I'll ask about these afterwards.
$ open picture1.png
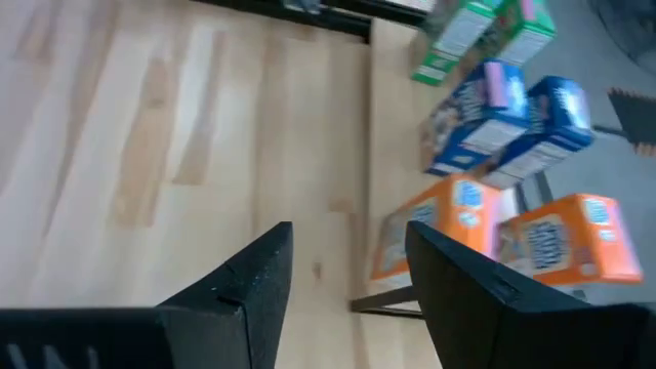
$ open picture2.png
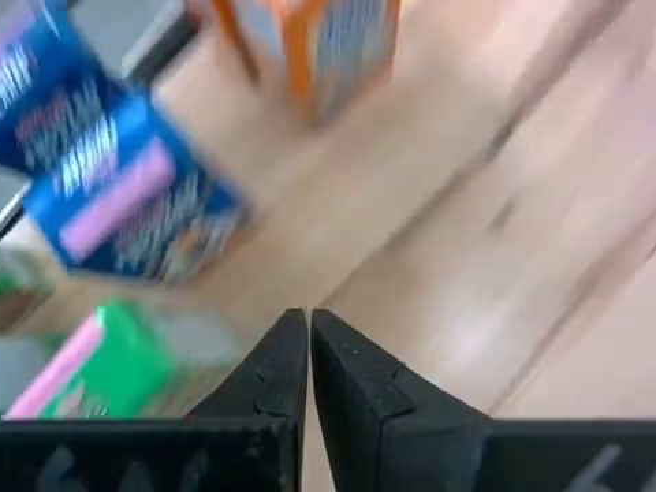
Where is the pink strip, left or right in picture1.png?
right
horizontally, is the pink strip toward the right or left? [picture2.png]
left
